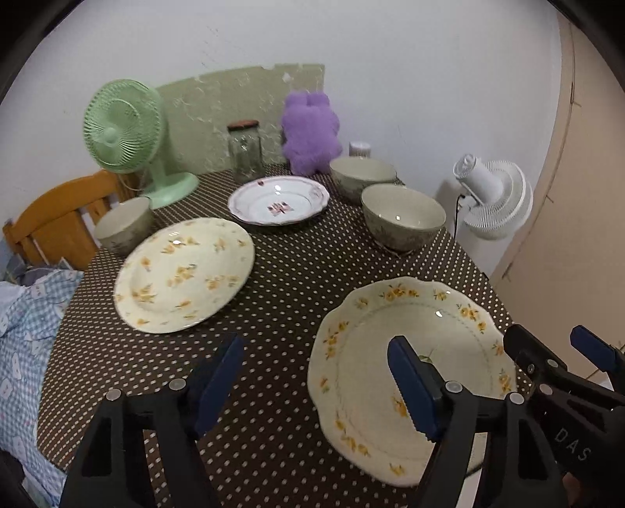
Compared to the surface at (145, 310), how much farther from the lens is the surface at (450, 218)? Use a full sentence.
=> Taking the surface at (145, 310) as the reference, the surface at (450, 218) is farther away by 627 millimetres.
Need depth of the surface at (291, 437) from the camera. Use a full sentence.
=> The surface at (291, 437) appears at a camera distance of 172 millimetres.
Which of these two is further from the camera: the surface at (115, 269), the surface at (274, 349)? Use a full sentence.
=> From the camera's viewpoint, the farther of the surface at (115, 269) and the surface at (274, 349) is the surface at (115, 269).
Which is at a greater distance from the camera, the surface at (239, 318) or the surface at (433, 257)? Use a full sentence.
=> In this photo, of the surface at (239, 318) and the surface at (433, 257), the more distant one is the surface at (433, 257).
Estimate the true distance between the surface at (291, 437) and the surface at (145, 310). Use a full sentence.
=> The distance of the surface at (291, 437) from the surface at (145, 310) is about 208 millimetres.
